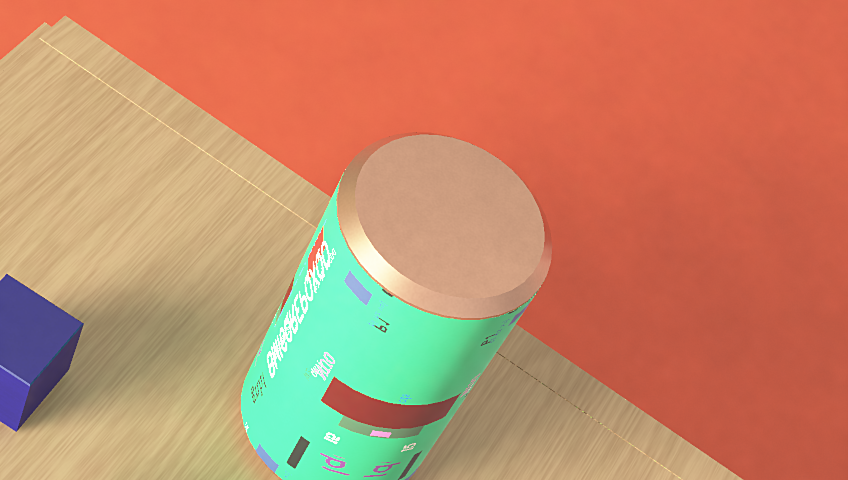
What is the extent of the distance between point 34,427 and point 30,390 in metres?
0.025

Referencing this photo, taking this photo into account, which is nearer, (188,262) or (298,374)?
(298,374)

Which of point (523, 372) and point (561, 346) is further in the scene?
point (561, 346)

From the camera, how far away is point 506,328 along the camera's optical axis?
1.673ft

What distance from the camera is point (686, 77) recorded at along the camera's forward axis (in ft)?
3.764

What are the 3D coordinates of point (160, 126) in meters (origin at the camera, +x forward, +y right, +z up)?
(0.647, -0.097, 0.042)

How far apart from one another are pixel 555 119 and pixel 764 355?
0.194 m

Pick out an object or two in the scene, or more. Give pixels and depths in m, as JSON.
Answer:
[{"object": "can", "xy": [394, 310], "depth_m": 0.491}]

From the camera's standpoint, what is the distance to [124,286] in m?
0.602

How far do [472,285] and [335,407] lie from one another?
6.9cm

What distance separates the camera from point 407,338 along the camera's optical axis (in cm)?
49.8

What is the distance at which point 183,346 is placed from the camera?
59.5 cm

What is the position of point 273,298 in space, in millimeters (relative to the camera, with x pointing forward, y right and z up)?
(619, -53, -21)

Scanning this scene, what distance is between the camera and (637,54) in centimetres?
114.5

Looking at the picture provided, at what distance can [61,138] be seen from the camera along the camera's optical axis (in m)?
0.629

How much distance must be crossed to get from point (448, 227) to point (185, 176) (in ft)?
0.546

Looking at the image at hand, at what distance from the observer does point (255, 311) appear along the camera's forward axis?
2.013ft

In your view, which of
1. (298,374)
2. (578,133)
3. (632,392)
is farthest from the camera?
(578,133)
